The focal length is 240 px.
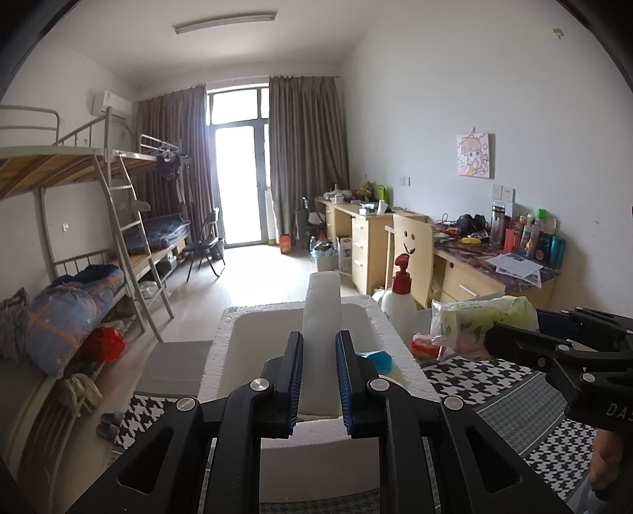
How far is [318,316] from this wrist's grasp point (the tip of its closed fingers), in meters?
0.013

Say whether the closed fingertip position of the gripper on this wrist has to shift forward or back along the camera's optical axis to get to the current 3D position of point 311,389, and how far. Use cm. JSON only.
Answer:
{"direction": "back", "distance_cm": 1.9}

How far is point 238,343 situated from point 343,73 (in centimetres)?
413.6

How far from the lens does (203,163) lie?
2.958 metres

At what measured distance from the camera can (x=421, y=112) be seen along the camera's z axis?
1.560 meters

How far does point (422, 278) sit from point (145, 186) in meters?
3.841

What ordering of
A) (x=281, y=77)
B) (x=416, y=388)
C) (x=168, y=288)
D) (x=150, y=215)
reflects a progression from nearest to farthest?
1. (x=416, y=388)
2. (x=168, y=288)
3. (x=281, y=77)
4. (x=150, y=215)

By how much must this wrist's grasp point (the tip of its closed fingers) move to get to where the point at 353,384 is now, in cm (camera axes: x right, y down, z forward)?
(1.3, 0.5, -4.9)

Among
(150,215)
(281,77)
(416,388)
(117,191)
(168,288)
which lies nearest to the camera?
(416,388)

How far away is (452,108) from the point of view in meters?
1.222

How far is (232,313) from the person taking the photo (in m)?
0.252

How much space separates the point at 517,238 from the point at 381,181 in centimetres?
189.1

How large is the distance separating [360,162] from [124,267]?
2.964 m

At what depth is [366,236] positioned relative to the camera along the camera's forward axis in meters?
1.823

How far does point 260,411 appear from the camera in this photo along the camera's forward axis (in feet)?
0.234

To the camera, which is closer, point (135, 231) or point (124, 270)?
point (124, 270)

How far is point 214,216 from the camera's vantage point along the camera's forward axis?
2.598 metres

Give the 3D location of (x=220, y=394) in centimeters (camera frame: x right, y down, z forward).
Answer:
(-7.3, 8.9, 15.7)

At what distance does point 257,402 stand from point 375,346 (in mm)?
166

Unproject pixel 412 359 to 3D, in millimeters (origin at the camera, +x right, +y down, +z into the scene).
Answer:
(76, 68, 178)

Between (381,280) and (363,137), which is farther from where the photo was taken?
(363,137)

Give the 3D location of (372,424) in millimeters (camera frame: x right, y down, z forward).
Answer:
(17, 48, 67)

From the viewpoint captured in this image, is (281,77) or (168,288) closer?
(168,288)

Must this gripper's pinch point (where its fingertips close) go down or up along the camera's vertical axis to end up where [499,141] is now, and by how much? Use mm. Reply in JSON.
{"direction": "up", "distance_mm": 807}

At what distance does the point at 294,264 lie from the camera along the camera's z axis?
293.2cm

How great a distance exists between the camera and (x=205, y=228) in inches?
112.76

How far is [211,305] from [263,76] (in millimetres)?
3297
